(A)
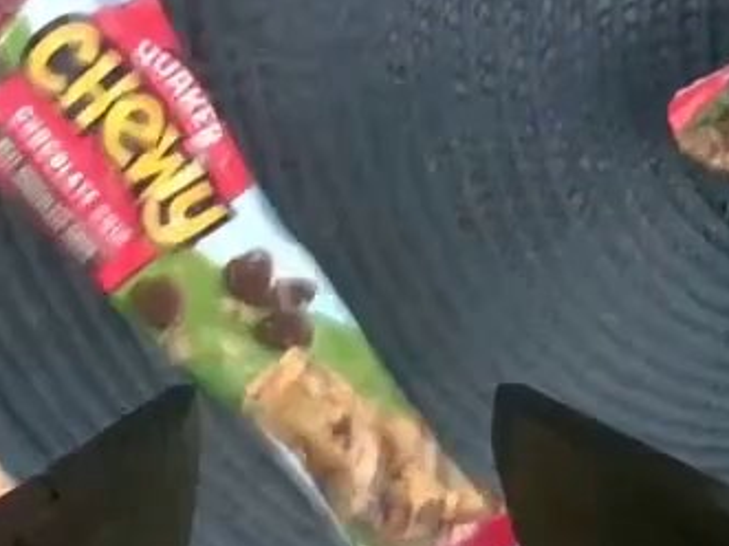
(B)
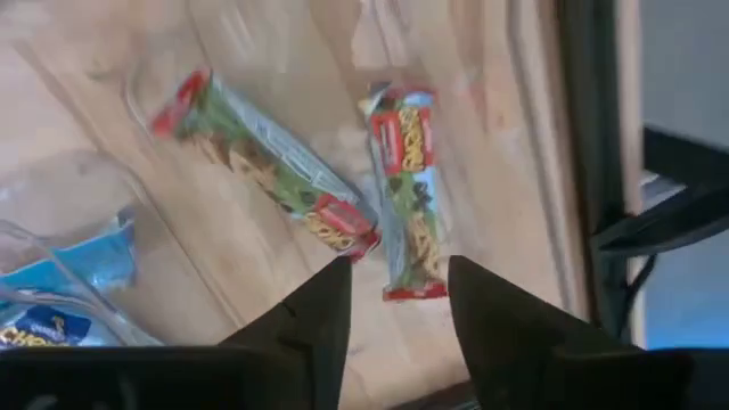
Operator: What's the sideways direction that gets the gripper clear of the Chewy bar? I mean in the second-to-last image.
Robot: right
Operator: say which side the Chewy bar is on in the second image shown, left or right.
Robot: left
